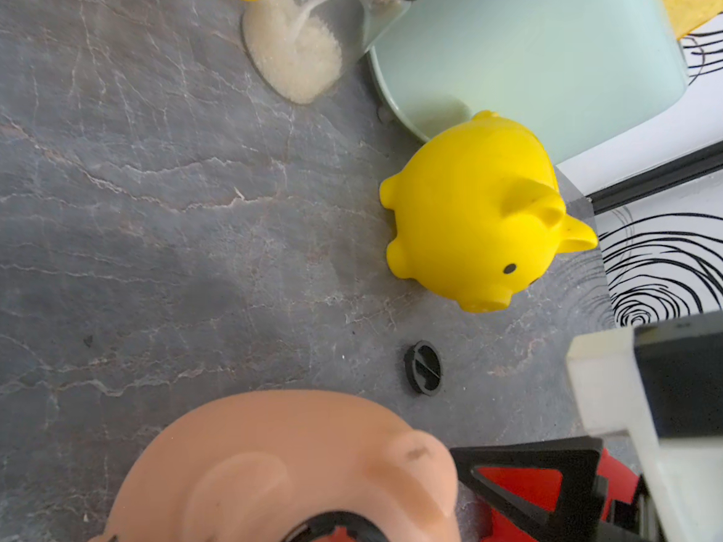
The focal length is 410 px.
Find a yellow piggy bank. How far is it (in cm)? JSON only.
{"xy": [482, 219], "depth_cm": 24.4}
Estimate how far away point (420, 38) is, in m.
0.280
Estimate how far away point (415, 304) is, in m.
0.315
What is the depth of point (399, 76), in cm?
29.8
